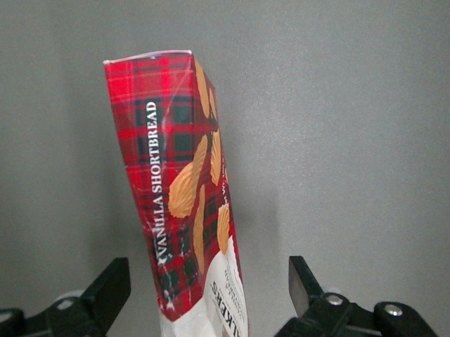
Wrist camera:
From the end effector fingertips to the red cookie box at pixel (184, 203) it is 0.054 m.
